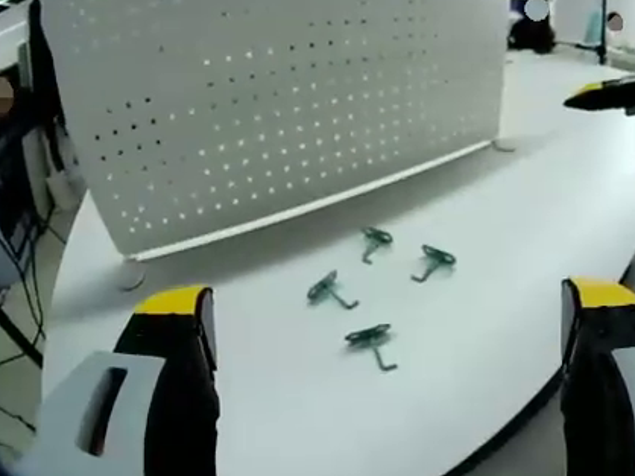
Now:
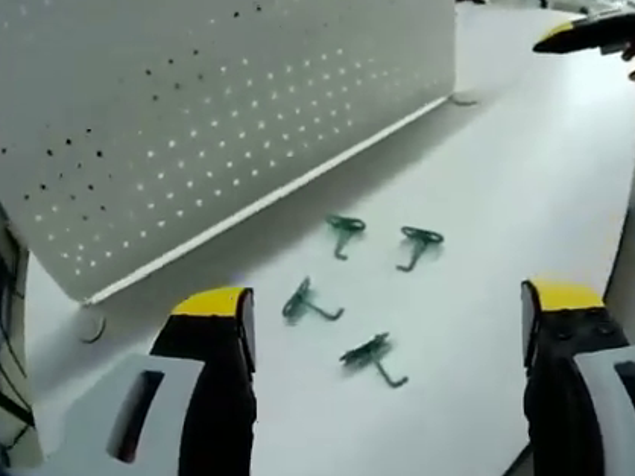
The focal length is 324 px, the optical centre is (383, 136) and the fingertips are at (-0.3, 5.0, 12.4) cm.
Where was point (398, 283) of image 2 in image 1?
[411, 290]
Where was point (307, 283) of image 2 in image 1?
[333, 276]
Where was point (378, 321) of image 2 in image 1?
[385, 315]
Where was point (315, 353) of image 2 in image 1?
[327, 332]
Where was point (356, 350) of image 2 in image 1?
[358, 333]
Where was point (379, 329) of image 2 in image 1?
[382, 320]
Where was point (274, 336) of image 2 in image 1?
[295, 314]
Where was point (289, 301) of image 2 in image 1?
[314, 287]
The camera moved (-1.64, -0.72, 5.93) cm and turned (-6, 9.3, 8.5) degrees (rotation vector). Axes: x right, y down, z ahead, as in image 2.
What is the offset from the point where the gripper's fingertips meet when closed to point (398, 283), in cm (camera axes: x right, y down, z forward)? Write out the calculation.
In image 1: (411, 290)
Lens distortion: too large to triangulate
Depth ~ 27.3 cm
Right of the camera ~ 1.4 cm
Down from the camera ~ 13.3 cm
Offset = (right, down, depth) - fingertips = (1.4, 13.3, 27.3) - (-0.3, 5.0, 12.4) = (1.7, 8.3, 14.9) cm
Between the fingers? no
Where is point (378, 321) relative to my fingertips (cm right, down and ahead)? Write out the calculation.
In image 1: (385, 315)
Lens distortion: significant, but it mostly cancels in the depth
With the camera's turn undone = (385, 315) rotated by (6, -9.3, -8.5) degrees = (356, 276)
Parallax in y = 276 - 321 = -45 px
Pixels from centre = 276 - 136 = 140 px
Depth = (focal length * move down - pixels from centre * move ahead) / parallax = (324 * (-0.72) - 140 * 5.93) / (-45) = (-233.28 - 830.2) / (-45) = -1063.48 / (-45) = 23.6 cm
Right of the camera ~ -0.4 cm
Down from the camera ~ 15.2 cm
Offset = (right, down, depth) - fingertips = (-0.4, 15.2, 23.6) - (-0.3, 5.0, 12.4) = (-0.1, 10.2, 11.2) cm
Between the fingers? no
